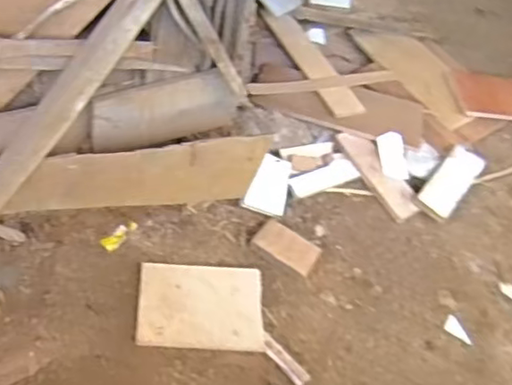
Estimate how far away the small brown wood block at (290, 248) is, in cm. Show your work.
Edges: (258, 228), (315, 264)
True size ≈ 10.6 cm
Size in pixels = √((315 − 258)² + (264 − 228)²) = 67 px
Focal length ≈ 590 px
Depth = focal length × true size ÷ size in pixels = 590 × 10.6 ÷ 67 = 93.3 cm
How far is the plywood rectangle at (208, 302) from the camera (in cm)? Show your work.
Edges: (136, 304), (262, 311)
True size ≈ 18.2 cm
Size in pixels = √((262 − 136)² + (311 − 304)²) = 126 px
Depth = focal length × true size ÷ size in pixels = 590 × 18.2 ÷ 126 = 85.2 cm
